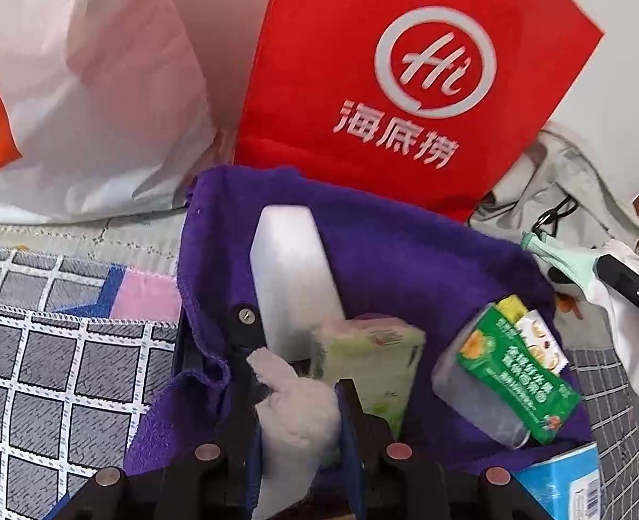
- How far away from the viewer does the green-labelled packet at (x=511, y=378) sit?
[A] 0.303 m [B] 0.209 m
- [B] 0.209 m
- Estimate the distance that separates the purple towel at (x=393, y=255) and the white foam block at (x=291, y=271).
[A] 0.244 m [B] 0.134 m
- [B] 0.134 m
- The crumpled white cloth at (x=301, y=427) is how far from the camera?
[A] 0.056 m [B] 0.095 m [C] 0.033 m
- [B] 0.095 m
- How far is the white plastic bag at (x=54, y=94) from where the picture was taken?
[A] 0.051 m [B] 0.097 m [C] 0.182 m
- [B] 0.097 m
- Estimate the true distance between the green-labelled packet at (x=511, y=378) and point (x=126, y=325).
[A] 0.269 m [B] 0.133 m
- [A] 0.269 m
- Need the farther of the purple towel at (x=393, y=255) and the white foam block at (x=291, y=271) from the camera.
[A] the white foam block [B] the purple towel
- [B] the purple towel
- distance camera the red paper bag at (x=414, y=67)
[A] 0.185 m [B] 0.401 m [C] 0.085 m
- [A] 0.185 m
